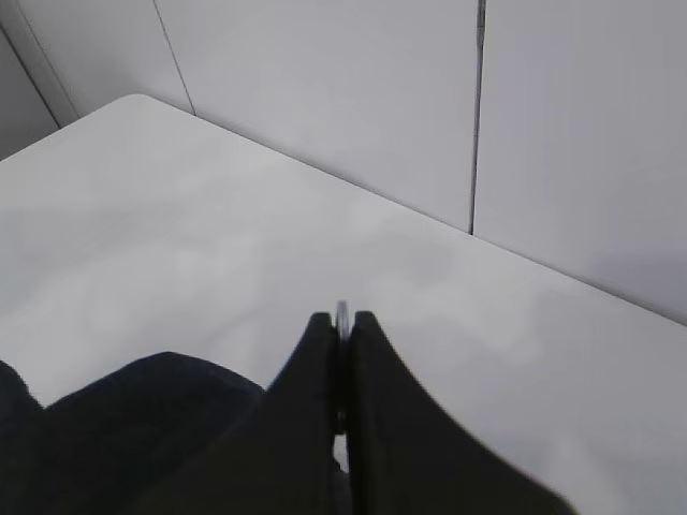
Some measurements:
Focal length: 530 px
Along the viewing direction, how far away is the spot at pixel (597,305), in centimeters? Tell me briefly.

The camera is separated from the spot at pixel (597,305) by 38.6 centimeters.

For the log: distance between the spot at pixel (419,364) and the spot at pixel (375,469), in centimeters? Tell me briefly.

Straight-line distance, the spot at pixel (419,364) to the spot at pixel (375,469): 31.9 centimeters.

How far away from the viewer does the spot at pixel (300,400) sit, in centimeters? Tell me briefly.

Measured from the camera, the spot at pixel (300,400) is 8.3 centimeters away.

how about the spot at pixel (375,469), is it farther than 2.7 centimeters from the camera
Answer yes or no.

yes

